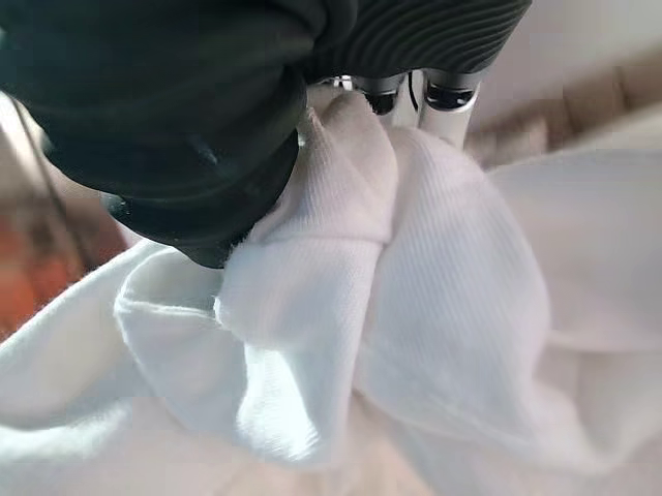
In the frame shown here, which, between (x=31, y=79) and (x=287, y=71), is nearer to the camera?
(x=31, y=79)

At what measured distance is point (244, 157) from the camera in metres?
0.062

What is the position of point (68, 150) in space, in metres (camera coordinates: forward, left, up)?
(0.050, 0.037, 0.017)

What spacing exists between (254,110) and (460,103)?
0.352 feet

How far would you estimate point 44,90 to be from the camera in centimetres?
3.8

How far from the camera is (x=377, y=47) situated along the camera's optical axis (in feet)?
0.348

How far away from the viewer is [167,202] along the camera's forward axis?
0.061 m

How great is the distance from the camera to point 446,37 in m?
0.096

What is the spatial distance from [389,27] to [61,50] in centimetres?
9.5

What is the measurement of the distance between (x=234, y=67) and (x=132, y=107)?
1.5 cm

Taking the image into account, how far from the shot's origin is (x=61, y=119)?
4.4cm

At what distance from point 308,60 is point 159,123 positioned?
6.2 cm

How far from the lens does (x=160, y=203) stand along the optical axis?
2.47 inches

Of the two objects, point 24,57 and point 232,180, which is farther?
point 232,180

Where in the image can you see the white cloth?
(415, 309)

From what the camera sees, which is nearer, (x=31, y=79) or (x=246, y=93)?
(x=31, y=79)

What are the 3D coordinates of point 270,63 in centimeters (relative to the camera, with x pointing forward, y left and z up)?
(6.6, 0.9, 4.1)

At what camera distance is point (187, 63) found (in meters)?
0.039
